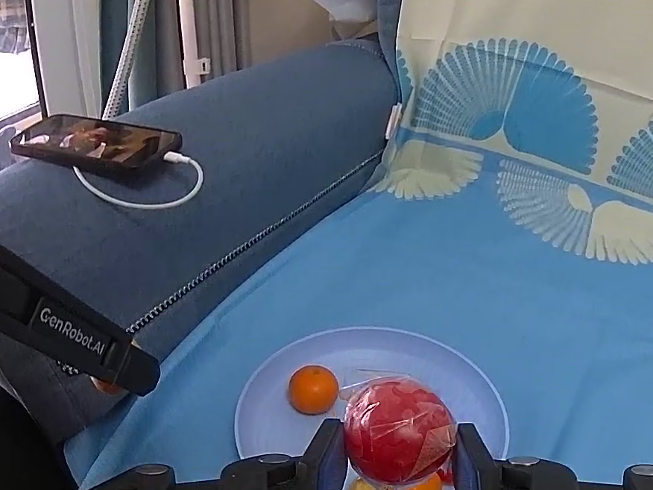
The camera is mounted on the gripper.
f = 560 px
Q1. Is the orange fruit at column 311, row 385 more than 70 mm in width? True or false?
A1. False.

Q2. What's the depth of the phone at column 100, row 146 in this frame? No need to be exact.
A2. 41 cm.

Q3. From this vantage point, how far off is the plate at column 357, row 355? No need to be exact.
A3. 47 cm.

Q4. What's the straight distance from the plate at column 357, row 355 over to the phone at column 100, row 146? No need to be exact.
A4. 29 cm.

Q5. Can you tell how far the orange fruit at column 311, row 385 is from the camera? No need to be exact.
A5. 41 cm.

